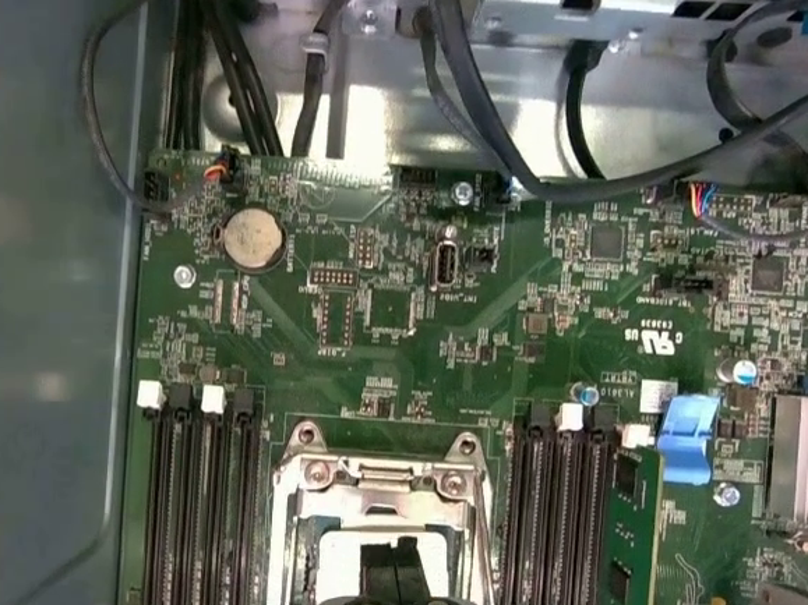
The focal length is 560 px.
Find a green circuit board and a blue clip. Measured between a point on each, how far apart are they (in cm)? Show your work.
Green circuit board: at (366, 338), depth ≈ 19.3 cm
Blue clip: at (688, 424), depth ≈ 18.8 cm
Difference in the image plane ≈ 11.4 cm
Depth difference = 19.3 − 18.8 = 0.5 cm
Distance = √(difference in the image plane² + depth difference²) = √(11.4² + 0.5²) = 11.4 cm
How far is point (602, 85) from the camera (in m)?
0.206
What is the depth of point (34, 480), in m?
0.143
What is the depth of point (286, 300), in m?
0.193
